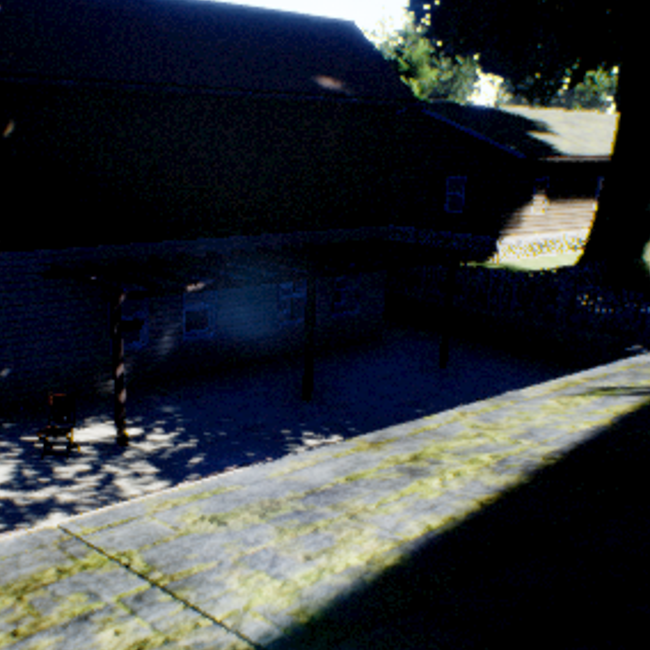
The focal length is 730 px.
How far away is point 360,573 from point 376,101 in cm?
1931

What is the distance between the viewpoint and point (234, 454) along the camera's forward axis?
1391 cm

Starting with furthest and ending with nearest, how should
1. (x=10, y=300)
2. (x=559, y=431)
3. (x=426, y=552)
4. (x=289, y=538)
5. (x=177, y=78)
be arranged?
(x=177, y=78), (x=10, y=300), (x=559, y=431), (x=289, y=538), (x=426, y=552)

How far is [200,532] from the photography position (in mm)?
2951

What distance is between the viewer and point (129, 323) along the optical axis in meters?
24.2

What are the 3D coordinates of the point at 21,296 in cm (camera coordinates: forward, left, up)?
(1537, 656, 59)

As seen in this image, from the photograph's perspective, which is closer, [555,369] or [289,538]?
[289,538]

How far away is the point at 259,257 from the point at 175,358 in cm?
330

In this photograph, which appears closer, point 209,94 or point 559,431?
point 559,431

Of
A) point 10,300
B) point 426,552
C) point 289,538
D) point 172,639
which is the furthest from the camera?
point 10,300

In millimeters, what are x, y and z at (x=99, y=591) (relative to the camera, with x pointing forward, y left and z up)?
(2422, 791, -935)

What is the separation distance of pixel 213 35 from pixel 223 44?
1.22 ft

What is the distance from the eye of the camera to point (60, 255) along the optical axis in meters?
15.8

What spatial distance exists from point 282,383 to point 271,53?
28.0 ft

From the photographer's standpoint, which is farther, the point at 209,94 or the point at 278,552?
the point at 209,94

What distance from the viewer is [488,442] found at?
403 cm

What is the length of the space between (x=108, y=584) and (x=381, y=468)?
5.33 ft

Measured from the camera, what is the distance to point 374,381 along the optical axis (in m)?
18.9

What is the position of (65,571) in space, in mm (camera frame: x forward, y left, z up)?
(2630, 990, -938)

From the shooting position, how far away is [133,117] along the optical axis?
16408 millimetres

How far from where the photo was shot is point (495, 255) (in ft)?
109

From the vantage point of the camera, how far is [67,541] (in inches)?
116

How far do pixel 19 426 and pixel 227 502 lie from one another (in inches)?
512
